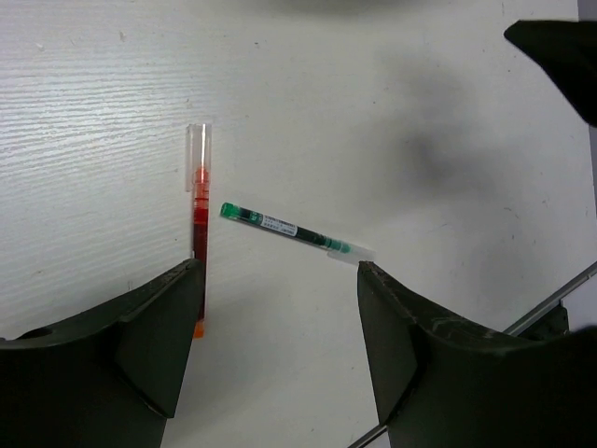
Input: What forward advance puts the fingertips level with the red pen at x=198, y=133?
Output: 12.0 centimetres.
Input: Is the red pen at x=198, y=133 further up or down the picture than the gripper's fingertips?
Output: Up.
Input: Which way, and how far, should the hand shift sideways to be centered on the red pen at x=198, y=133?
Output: Left by 5.7 centimetres.
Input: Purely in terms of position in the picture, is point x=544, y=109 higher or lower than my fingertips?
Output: Higher.
